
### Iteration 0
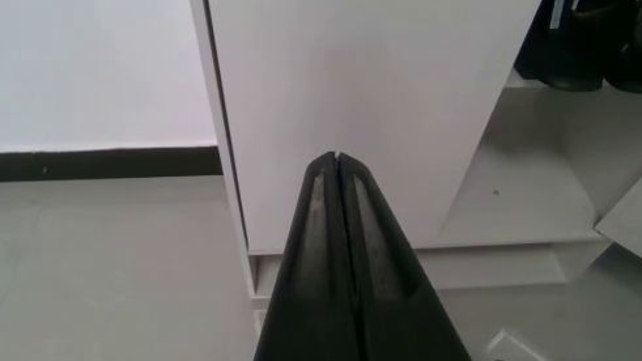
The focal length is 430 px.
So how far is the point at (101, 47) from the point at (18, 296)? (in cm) 30.7
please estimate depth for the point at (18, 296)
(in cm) 48.2

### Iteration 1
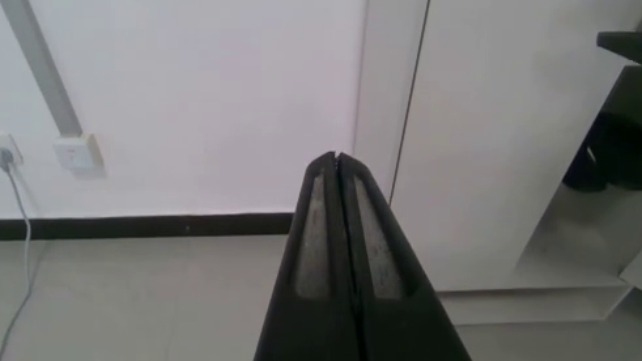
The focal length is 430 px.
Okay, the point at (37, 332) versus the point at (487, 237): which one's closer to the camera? point at (487, 237)
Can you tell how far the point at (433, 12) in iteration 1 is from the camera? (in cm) 35.0
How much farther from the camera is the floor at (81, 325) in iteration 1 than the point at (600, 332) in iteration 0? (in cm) 15.7
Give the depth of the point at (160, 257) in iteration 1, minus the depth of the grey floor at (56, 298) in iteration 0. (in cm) 26.8
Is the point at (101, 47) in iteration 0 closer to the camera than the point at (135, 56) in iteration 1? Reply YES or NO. YES.
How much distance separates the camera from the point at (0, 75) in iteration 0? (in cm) 47.2
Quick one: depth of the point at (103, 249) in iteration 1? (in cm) 75.3
